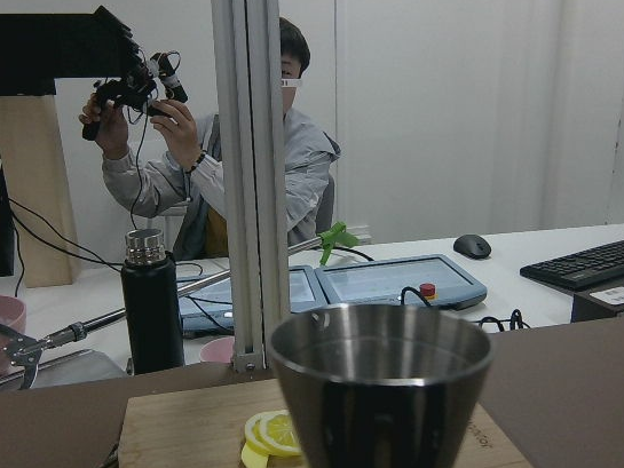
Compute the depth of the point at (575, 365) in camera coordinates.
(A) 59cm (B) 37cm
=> (A)
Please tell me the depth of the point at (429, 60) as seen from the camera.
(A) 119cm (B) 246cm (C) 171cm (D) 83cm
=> (B)
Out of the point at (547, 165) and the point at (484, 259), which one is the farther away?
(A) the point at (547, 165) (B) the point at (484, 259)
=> (A)
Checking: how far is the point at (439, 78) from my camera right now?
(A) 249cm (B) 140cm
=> (A)
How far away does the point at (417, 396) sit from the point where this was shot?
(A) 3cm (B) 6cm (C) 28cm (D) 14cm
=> (D)
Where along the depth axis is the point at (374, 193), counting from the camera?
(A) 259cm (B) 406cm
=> (A)
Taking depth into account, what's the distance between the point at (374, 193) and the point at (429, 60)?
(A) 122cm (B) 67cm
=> (B)
